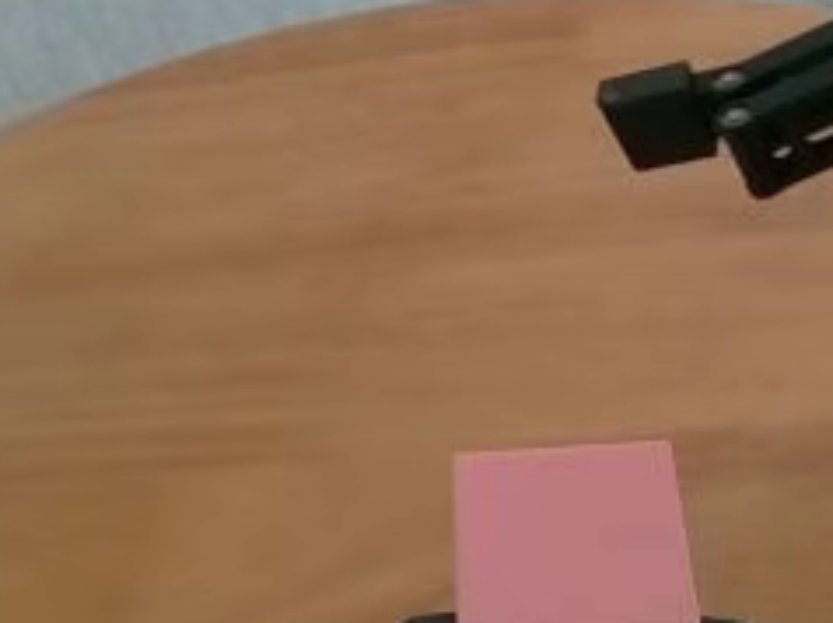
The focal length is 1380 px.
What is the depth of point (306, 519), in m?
0.37
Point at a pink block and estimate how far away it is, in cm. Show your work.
Pixel: (572, 568)
Opposite edges: (456, 603), (693, 589)
Apparent size = sqrt((693 - 456)^2 + (603 - 589)^2) = 237 px
Actual size: about 3.0 cm
Distance from the camera = focal length * actual size / apparent size = 1380 * 3.0 / 237 = 17.5 cm
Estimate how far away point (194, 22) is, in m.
0.66
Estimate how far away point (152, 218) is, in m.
0.48
